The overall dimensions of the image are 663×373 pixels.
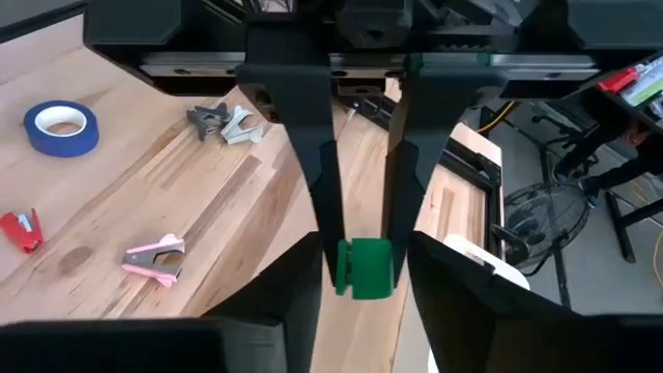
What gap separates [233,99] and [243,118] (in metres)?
0.05

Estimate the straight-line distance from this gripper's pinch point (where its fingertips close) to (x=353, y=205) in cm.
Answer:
39.0

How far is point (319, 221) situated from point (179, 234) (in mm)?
305

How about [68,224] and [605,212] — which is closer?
[68,224]

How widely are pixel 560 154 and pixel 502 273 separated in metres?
3.02

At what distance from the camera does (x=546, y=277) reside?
1.99m

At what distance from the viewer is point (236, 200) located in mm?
421

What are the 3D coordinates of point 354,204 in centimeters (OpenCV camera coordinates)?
(2.6, 2.7, 50.2)

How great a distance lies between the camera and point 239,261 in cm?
37.9

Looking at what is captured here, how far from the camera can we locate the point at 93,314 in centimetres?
29.6

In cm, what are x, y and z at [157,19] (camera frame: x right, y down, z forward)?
(-5.5, -5.1, 10.1)

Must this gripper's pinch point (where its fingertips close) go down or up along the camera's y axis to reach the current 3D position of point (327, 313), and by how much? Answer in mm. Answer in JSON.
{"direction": "down", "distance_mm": 129}

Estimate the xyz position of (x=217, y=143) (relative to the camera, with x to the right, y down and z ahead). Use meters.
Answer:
(-0.165, -0.059, 0.458)

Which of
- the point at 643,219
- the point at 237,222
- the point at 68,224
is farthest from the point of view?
the point at 643,219

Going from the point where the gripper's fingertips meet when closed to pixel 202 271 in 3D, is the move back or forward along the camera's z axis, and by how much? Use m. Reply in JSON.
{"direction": "forward", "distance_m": 0.246}

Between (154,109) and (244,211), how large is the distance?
0.19m

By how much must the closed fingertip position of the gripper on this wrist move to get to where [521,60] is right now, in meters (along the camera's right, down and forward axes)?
(0.053, -0.062, 0.006)

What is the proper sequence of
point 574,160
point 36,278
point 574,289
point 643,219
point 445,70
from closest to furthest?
1. point 445,70
2. point 36,278
3. point 574,289
4. point 574,160
5. point 643,219

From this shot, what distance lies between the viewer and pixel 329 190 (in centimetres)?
11.5

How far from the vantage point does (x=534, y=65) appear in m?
0.12

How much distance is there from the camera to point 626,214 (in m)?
2.81

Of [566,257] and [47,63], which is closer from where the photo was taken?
[47,63]

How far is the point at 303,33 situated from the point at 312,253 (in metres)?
0.07

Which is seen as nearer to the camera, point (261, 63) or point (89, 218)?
point (261, 63)

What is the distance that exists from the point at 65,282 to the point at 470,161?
2.170ft

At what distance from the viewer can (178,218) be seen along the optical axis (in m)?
0.38

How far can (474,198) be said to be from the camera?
63.8 cm
